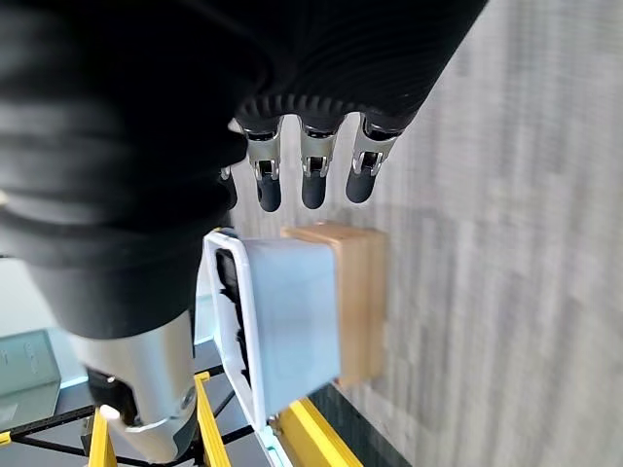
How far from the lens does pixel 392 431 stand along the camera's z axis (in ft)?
2.53

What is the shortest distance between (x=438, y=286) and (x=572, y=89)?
1.137ft

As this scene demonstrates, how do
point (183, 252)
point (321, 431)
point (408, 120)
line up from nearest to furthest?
point (183, 252) < point (408, 120) < point (321, 431)

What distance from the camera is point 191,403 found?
0.280ft

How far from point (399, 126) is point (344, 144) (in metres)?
0.64

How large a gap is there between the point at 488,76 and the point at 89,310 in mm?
531

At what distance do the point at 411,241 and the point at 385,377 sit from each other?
35.8 centimetres

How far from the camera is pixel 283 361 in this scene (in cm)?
59.9

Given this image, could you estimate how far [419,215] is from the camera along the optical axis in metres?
0.58

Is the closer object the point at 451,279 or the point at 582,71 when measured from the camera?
the point at 582,71

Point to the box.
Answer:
(293, 321)

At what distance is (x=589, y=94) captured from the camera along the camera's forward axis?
0.34 m

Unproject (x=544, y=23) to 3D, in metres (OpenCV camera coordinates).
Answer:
(0.288, -0.261, 0.351)

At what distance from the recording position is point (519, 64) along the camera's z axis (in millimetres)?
385

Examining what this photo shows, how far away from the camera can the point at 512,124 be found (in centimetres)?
41.2

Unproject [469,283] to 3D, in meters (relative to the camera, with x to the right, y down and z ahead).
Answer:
(0.295, 0.060, 0.525)

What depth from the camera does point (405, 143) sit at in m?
0.57

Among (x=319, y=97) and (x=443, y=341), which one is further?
(x=443, y=341)
